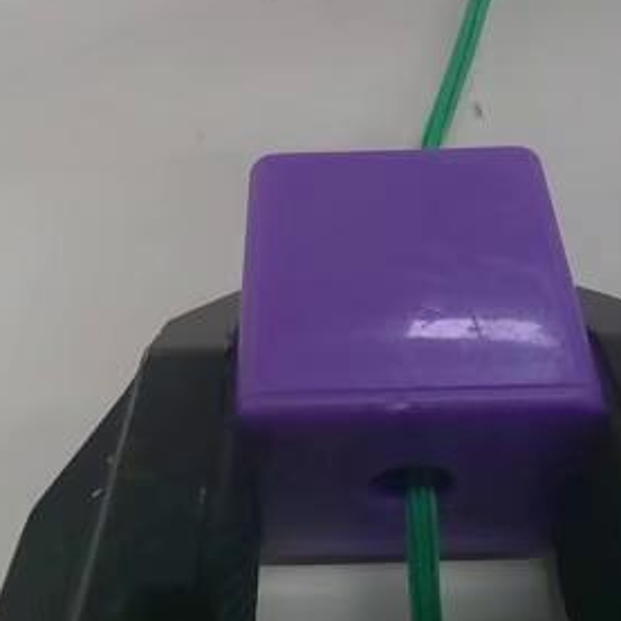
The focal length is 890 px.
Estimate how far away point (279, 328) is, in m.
0.076
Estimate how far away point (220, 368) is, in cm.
7.5
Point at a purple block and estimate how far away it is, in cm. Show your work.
Location: (411, 323)
Edges: (237, 357), (589, 350)
Apparent span = sqrt((589 - 237)^2 + (357 - 350)^2) = 352 px
Actual span ≈ 2.9 cm
Distance = focal length * actual span / apparent span = 890 * 2.9 / 352 = 7.3 cm
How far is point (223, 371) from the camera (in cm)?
7.5
